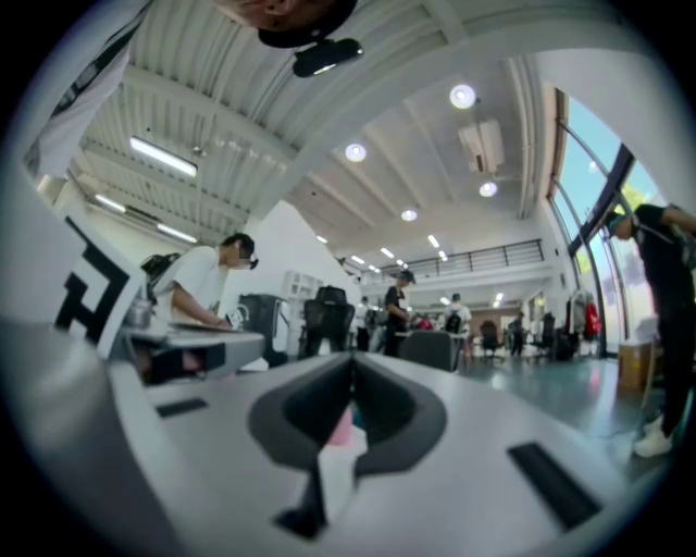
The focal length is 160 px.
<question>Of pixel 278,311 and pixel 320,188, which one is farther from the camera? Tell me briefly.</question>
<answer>Of pixel 320,188 and pixel 278,311, the one with the larger depth is pixel 320,188.</answer>
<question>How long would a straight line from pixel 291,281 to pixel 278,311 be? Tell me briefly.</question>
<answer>The straight-line distance between pixel 291,281 and pixel 278,311 is 1.44 metres.</answer>
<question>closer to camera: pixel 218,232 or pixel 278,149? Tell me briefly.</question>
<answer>Of pixel 218,232 and pixel 278,149, the shallower in depth is pixel 278,149.</answer>
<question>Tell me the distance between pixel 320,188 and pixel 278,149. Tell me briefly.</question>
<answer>The estimated distance from pixel 278,149 to pixel 320,188 is 4.91 metres.</answer>
